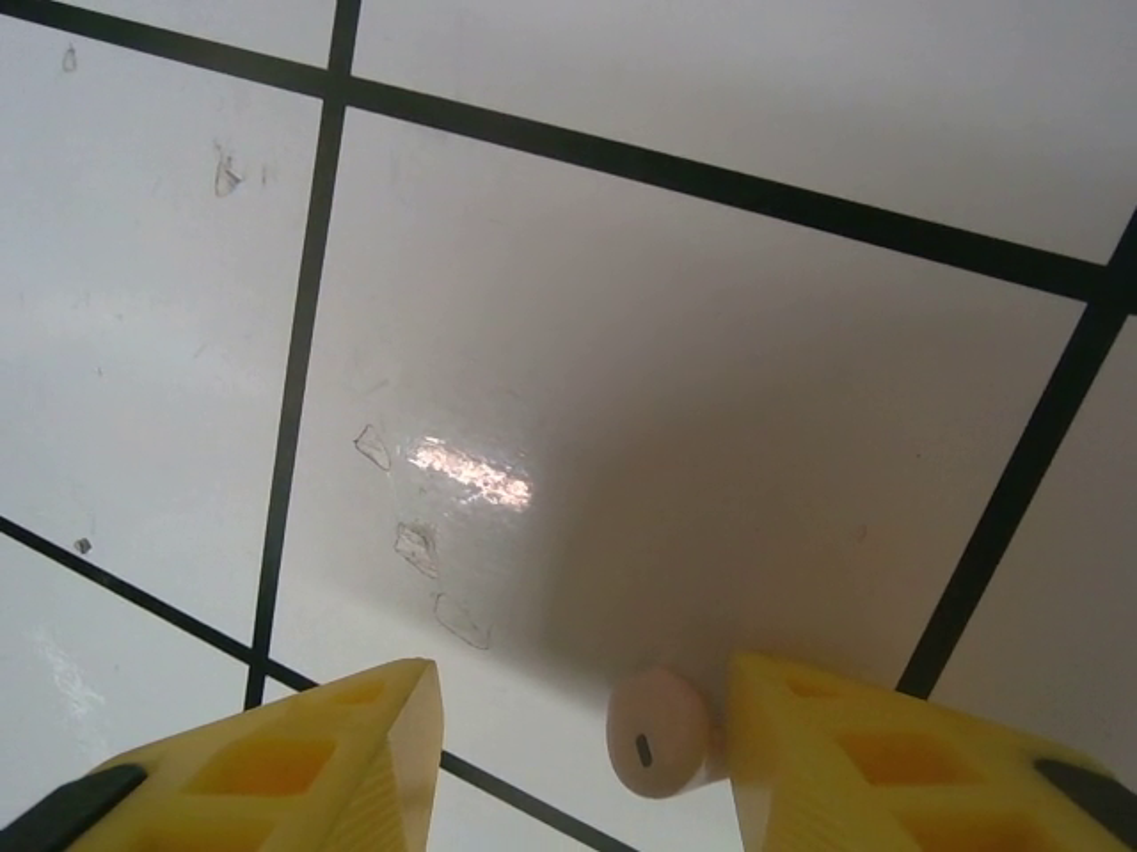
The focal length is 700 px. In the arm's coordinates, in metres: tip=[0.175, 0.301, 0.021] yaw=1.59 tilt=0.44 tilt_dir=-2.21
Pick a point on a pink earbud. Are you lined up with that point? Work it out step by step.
Pink earbud: pixel (654, 733)
Where the gripper would land: (610, 650)
Gap right in the picture: about 0.008 m
Gap up in the picture: about -0.009 m
Picture right, in the arm's axes = (cos(yaw), sin(yaw)) = (cos(1.59), sin(1.59)) = (-0.019, 1.000)
Picture up, in the arm's axes = (-sin(yaw), cos(yaw)) = (-1.000, -0.019)
Move = gap right * picture right + gap up * picture up = 0.008 * (-0.019, 1.000) + (-0.009) * (-1.000, -0.019) = (0.009, 0.008) m
New position = tip + move = (0.175, 0.301) + (0.009, 0.008) = (0.184, 0.309) m
Distance to move = sqrt(0.009^2 + 0.008^2) = 0.012 m
Lined up (within 0.02 m)? 0.012 < 0.02, so yes
